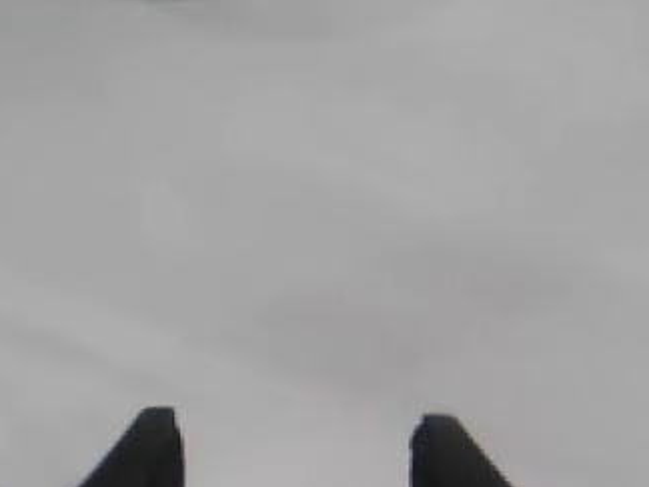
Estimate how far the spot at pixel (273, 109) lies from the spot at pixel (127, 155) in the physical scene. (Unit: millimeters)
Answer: 48 mm.
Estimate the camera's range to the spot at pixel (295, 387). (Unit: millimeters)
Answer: 285 mm.
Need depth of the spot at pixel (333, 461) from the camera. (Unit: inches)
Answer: 10.9 in.
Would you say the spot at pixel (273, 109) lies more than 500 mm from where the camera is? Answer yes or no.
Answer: No.
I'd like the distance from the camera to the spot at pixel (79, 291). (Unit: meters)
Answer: 0.297 m.
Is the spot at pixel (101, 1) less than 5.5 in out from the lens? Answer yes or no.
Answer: No.
